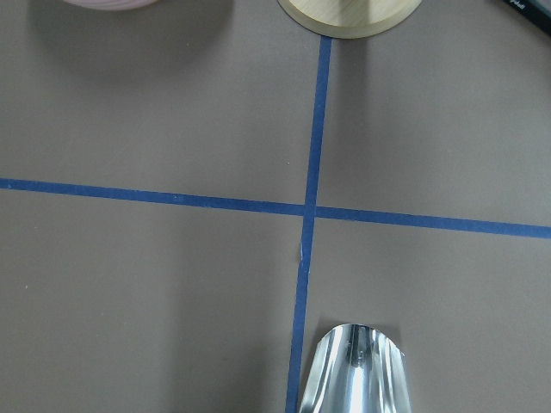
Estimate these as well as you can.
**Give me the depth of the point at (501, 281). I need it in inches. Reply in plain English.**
Somewhere near 13.4in.

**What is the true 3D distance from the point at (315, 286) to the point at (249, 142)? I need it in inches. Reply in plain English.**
About 5.6in, straight-line.

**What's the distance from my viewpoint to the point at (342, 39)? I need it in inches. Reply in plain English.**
About 14.2in from the camera.

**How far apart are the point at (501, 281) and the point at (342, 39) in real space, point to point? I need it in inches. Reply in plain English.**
Looks like 10.0in.

